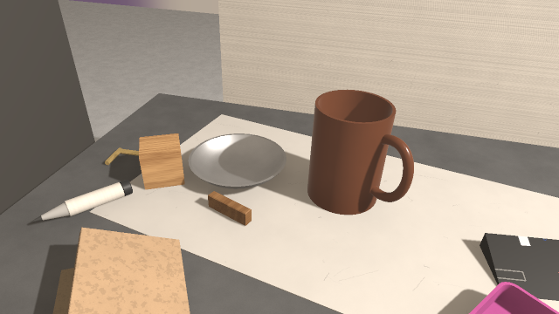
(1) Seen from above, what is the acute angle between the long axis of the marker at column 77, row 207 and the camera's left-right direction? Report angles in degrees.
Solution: 39
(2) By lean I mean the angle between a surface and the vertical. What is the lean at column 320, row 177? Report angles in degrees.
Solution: 0
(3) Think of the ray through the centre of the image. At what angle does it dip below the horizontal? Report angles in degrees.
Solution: 33
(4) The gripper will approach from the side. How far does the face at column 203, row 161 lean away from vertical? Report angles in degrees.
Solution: 54
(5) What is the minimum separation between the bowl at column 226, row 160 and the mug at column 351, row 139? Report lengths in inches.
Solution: 1
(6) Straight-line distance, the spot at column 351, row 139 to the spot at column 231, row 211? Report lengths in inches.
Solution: 5
